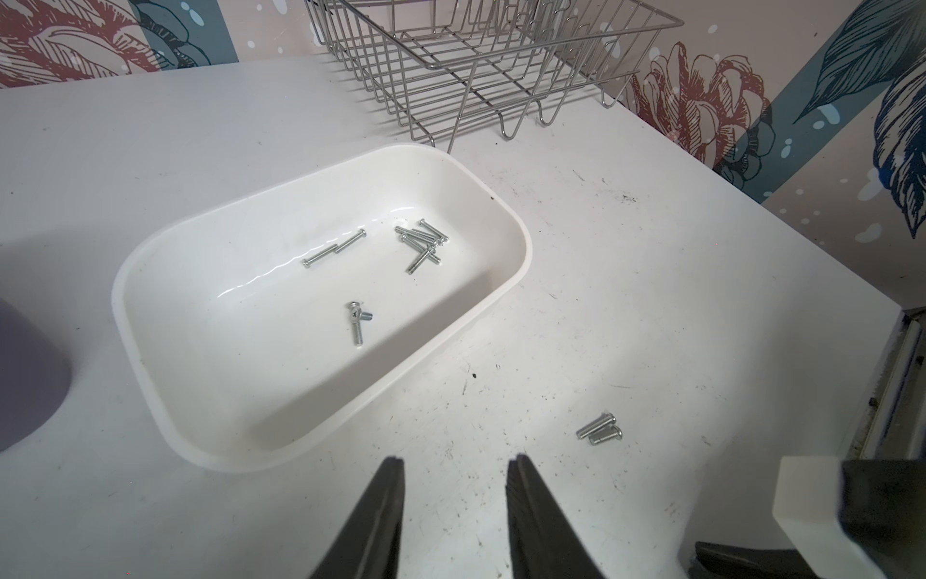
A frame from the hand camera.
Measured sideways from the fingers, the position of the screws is 3.2 centimetres to the left.
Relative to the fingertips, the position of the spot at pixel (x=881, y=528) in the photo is lower.
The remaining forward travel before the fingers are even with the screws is 23.2 centimetres.
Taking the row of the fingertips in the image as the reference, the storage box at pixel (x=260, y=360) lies above it.
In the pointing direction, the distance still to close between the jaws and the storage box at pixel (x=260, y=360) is 12.0 centimetres.
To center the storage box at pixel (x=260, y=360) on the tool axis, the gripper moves 13.9 centimetres to the left and 6.2 centimetres down.
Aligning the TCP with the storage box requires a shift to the left.
